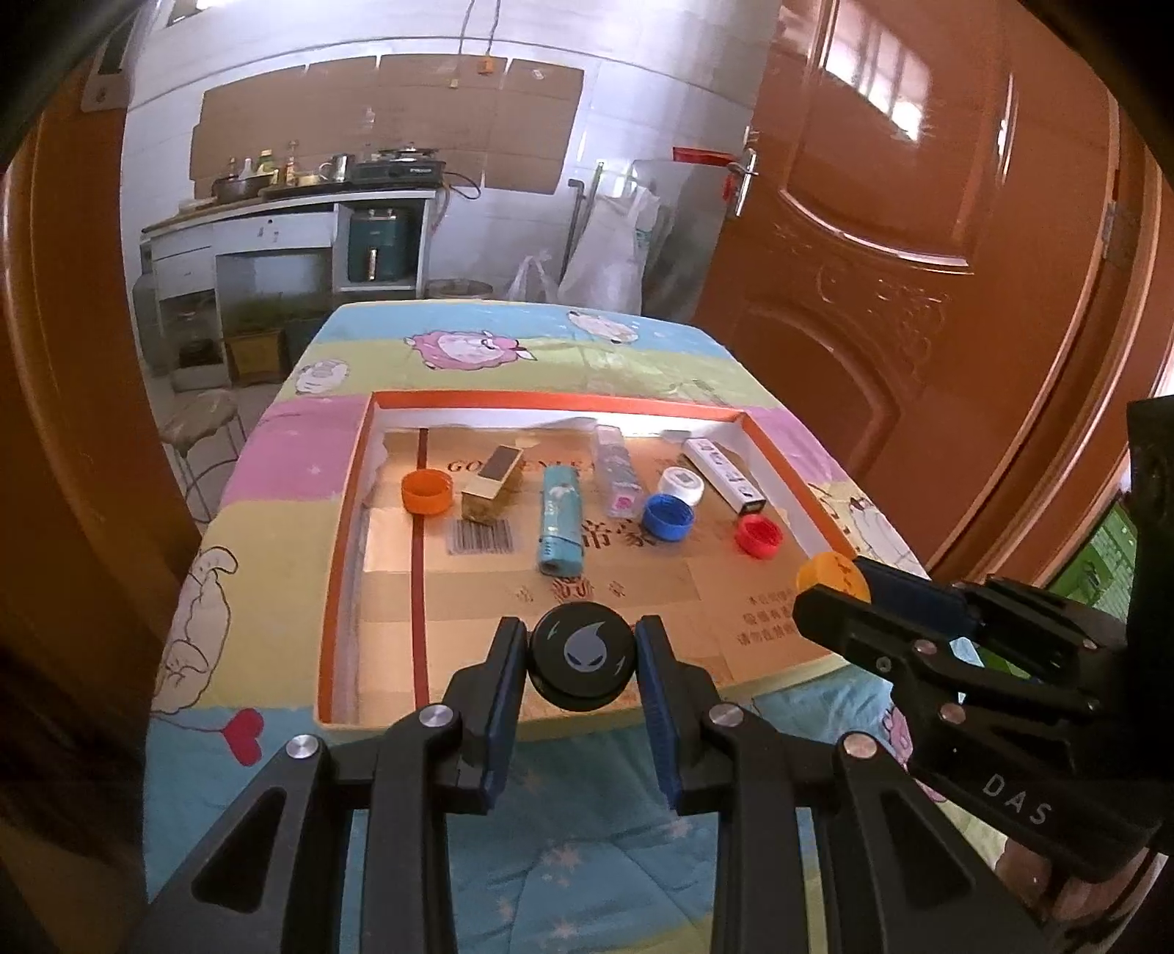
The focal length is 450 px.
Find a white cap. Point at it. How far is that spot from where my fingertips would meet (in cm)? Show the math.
Where the fingertips would meet: at (582, 630), depth ≈ 13.1 cm
White cap: at (682, 486), depth ≈ 29.1 cm
Ahead = object depth - fingertip depth = 29.1 - 13.1 = 16.0 cm
Right of the fingertips ≈ 6.5 cm
Down from the fingertips ≈ -5.2 cm
Total distance = √(ahead² + right² + down²) = √(16.0² + 6.5² + (-5.2)²) = 18.0 cm
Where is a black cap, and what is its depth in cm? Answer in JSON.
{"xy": [582, 654], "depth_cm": 11.4}
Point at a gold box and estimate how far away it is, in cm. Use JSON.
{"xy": [493, 483], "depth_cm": 24.5}
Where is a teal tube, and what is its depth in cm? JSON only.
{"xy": [560, 529], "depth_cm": 23.7}
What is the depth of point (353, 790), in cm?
6.2
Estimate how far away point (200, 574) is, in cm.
17.5
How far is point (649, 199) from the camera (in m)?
1.17
